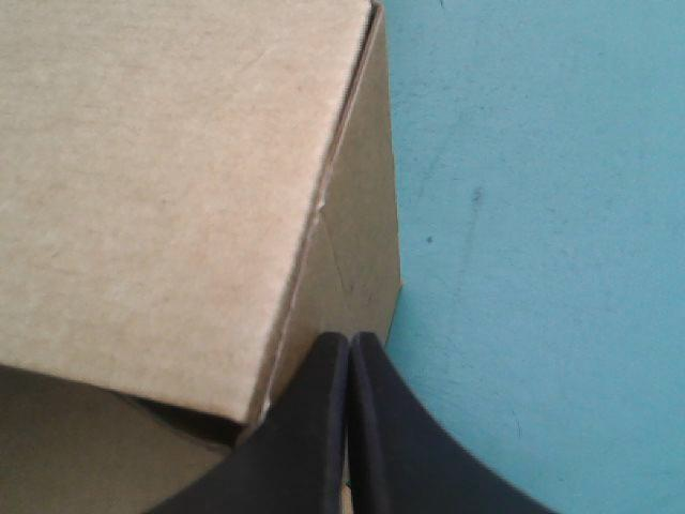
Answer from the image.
Operator: What's the distance from my viewpoint to the spot at <17, 176>? A rough figure will do.
Robot: approx. 11 centimeters
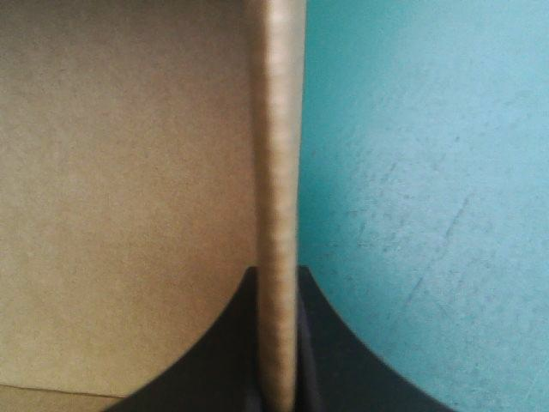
Operator: What's the distance from my viewpoint to the spot at <351, 282>? A rough figure will do.
Robot: approx. 26 centimeters
